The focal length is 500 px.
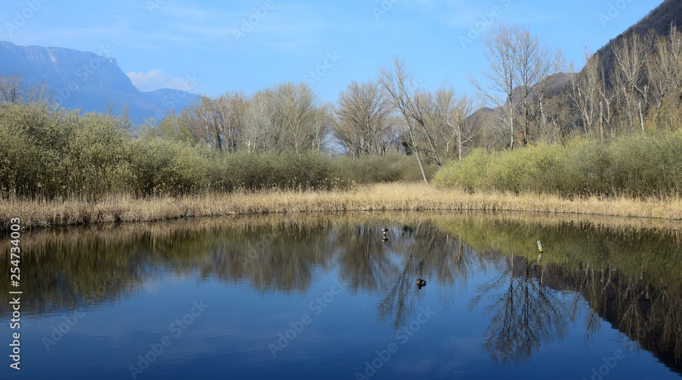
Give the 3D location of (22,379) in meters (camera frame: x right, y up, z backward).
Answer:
(-3.35, -1.99, -5.29)

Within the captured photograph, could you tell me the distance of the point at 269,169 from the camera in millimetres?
26469

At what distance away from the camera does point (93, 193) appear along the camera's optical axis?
18.3m

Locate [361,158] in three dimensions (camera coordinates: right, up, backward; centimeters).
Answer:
(158, 238, -3816)

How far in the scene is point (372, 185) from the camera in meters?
32.8

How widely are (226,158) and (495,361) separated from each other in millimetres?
21530

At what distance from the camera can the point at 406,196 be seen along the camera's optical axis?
23.9 meters

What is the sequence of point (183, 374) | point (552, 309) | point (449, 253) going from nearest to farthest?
point (183, 374)
point (552, 309)
point (449, 253)

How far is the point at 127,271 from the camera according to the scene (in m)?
10.6

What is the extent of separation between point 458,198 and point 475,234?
315 inches

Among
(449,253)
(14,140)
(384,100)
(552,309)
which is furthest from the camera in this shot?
(384,100)

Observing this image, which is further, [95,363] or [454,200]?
[454,200]

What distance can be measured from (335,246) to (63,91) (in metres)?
23.0

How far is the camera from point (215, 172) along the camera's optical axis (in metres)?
24.3

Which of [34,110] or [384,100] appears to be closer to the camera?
[34,110]

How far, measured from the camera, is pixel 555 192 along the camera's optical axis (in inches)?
900

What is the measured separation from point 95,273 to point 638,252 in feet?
40.8

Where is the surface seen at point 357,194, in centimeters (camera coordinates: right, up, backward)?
(77, -23, -2400)

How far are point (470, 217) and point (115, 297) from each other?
14.9 m

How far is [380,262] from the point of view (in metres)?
11.9

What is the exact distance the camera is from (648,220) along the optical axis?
1758 centimetres

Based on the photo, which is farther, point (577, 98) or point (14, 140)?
point (577, 98)

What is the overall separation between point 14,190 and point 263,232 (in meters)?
7.84
